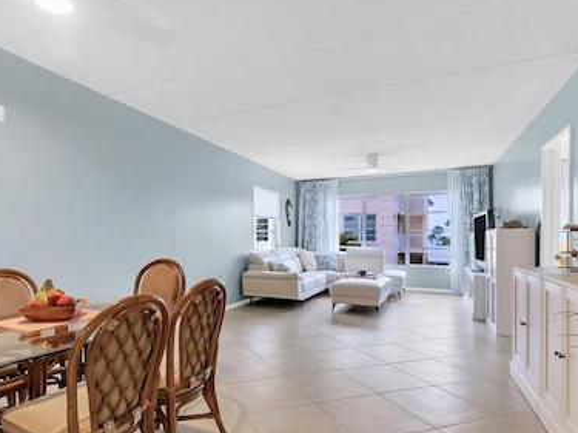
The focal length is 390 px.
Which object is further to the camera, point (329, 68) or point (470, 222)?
point (470, 222)

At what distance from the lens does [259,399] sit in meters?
2.59

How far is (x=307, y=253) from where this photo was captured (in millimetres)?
7890

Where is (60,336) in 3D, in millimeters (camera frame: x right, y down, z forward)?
(-1006, 527, 1534)

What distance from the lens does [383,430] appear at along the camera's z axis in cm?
225

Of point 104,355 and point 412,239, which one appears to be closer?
point 104,355

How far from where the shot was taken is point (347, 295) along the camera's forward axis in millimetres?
5712

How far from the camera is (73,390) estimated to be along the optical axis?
1110mm

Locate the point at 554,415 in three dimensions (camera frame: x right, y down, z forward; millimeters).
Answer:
(1422, 1100, 2256)

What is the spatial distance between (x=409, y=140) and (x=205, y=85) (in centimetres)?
323

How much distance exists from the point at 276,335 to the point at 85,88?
319 centimetres

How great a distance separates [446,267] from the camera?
8387 mm

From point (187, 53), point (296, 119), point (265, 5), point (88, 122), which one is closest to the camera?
point (265, 5)

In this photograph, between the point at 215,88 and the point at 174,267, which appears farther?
the point at 215,88

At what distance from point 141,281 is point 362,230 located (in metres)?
6.95

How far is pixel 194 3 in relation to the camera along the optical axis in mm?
2259

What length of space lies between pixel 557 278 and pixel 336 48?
199cm

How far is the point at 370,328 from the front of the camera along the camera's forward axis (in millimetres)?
4825

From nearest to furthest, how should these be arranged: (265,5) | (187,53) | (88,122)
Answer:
1. (265,5)
2. (187,53)
3. (88,122)

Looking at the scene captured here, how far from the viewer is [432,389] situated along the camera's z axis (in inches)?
115

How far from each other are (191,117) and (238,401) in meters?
3.12

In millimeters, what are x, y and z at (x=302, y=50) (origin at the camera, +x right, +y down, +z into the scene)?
(65, -1179, 2912)

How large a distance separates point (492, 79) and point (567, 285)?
212 centimetres
